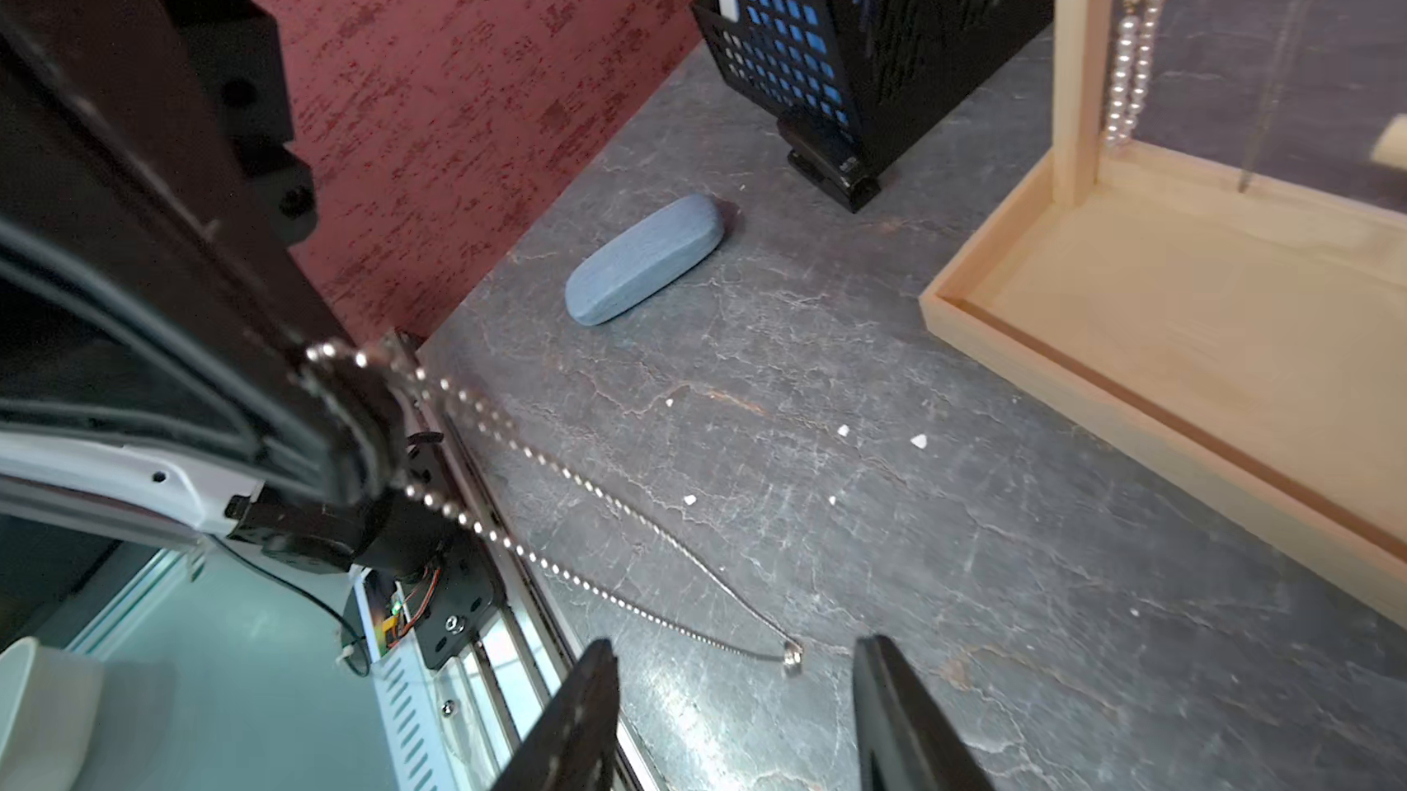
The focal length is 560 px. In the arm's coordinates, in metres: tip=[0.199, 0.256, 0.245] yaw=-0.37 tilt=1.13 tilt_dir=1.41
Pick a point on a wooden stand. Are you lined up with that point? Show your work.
Wooden stand: pixel (1291, 339)
Where the gripper would land if lowered straight down: (937, 744)
Error right in the picture ≈ 0.208 m
Error up in the picture ≈ 0.158 m
Picture right, in the arm's axes = (cos(yaw), sin(yaw)) = (cos(-0.37), sin(-0.37)) = (0.932, -0.362)
Picture up, in the arm's axes = (-sin(yaw), cos(yaw)) = (0.362, 0.932)
Move = error right × picture right + error up × picture up = 0.208 × (0.932, -0.362) + 0.158 × (0.362, 0.932) = (0.251, 0.072) m
New position = tip + move = (0.199, 0.256) + (0.251, 0.072) = (0.450, 0.328) m
Distance to move = √(0.251² + 0.072²) = 0.261 m
Lined up (within 0.02 m)? 0.261 ≥ 0.02, so no
